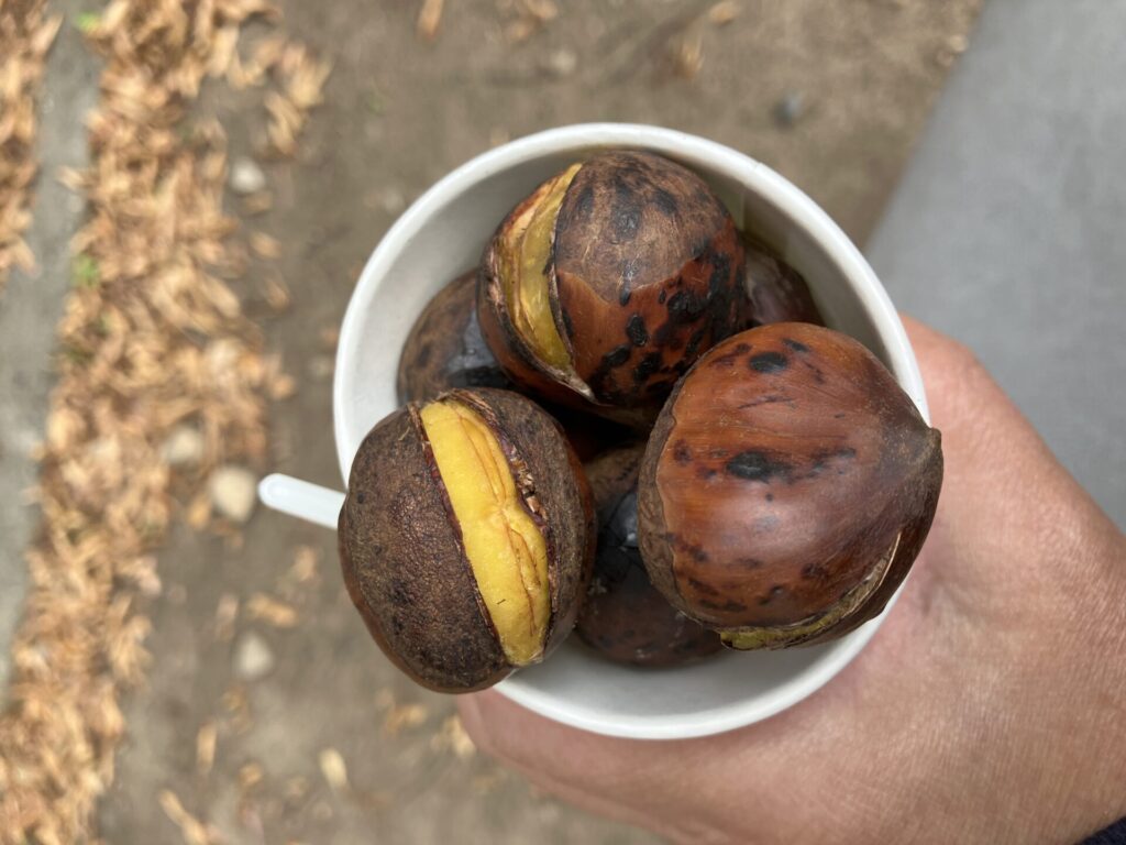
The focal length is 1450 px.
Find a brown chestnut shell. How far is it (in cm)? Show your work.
Location: (787, 485)
Endpoints: (744, 646), (839, 335)
Size in pixels = √((839 - 744)² + (646 - 335)²) = 325 px
True size ≈ 3.8 cm
Depth = focal length · true size / size in pixels = 1450 · 3.8 / 325 = 17.0 cm
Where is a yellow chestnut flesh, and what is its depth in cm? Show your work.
Location: (493, 526)
Endpoints: (448, 401), (537, 657)
Size in pixels = √((537 - 448)² + (657 - 401)²) = 271 px
True size ≈ 3.3 cm
Depth = focal length · true size / size in pixels = 1450 · 3.3 / 271 = 17.7 cm
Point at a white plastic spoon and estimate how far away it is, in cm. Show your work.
Location: (300, 500)
Endpoints: (258, 484), (339, 512)
Size in pixels = √((339 - 258)² + (512 - 484)²) = 86 px
True size ≈ 1.2 cm
Depth = focal length · true size / size in pixels = 1450 · 1.2 / 86 = 20.2 cm
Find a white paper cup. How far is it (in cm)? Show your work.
Location: (459, 250)
Endpoints: (526, 138), (729, 728)
Size in pixels = √((729 - 526)² + (728 - 138)²) = 624 px
True size ≈ 8.2 cm
Depth = focal length · true size / size in pixels = 1450 · 8.2 / 624 = 19.1 cm
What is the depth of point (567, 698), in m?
0.190
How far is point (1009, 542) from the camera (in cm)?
21.8
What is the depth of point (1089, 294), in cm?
26.8
